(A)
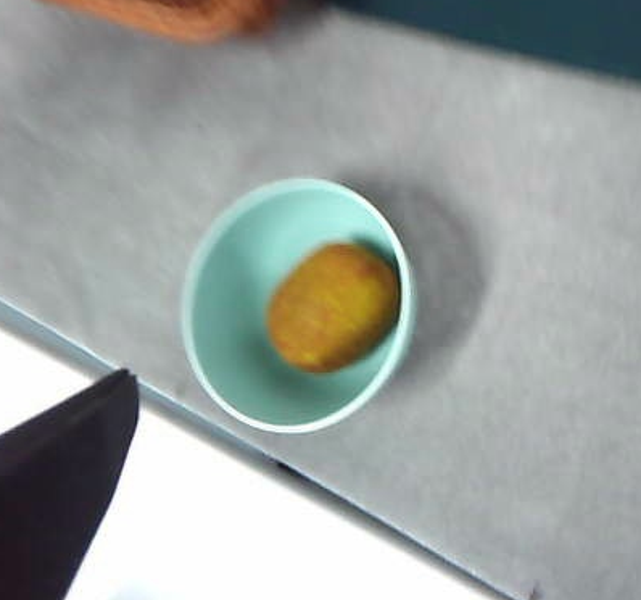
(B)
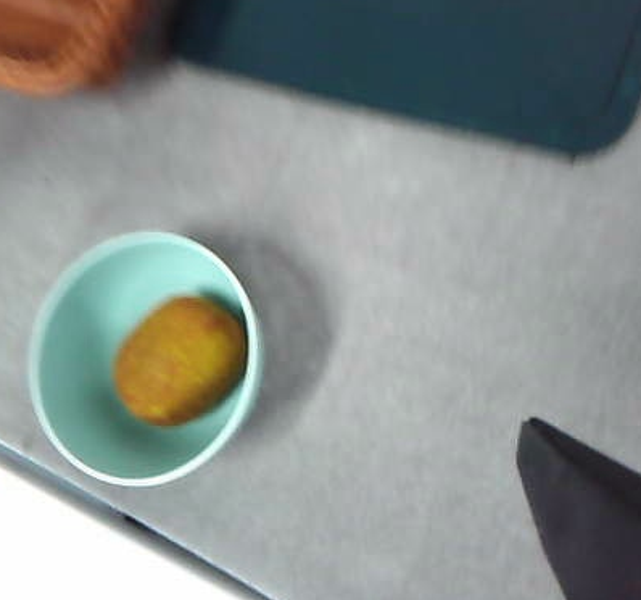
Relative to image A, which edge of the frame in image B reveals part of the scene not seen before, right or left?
Right
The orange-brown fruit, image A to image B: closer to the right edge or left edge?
Left edge
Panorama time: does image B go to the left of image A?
No
